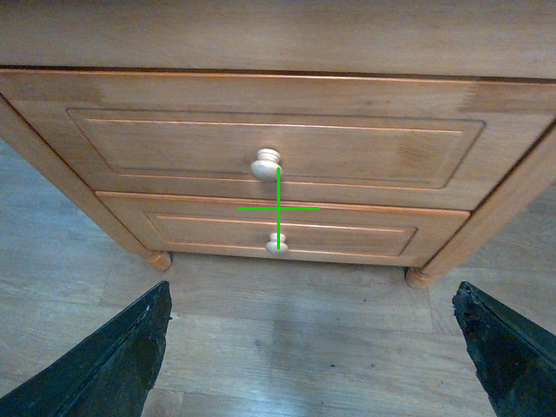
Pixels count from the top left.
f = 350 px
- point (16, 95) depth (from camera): 236 mm
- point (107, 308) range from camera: 535 mm
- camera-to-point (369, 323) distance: 513 mm
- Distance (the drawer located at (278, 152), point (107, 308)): 427 mm
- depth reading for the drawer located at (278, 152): 264 mm
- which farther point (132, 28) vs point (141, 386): Point (132, 28)
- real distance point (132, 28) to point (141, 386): 180 mm
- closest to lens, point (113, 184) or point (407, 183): Point (407, 183)
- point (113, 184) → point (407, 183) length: 266 mm
